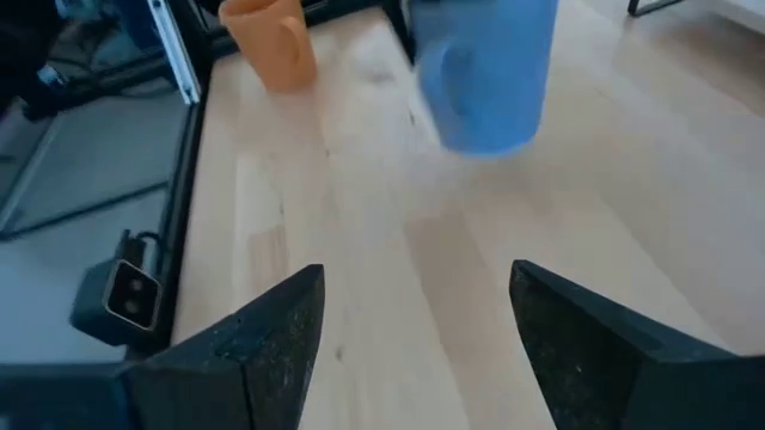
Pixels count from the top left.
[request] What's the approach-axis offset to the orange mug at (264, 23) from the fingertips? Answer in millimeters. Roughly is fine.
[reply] 341mm
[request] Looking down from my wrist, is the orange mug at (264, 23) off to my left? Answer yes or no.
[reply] Yes
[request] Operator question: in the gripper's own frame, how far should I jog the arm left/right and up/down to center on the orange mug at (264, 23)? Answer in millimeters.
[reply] Left: 129mm and up: 100mm
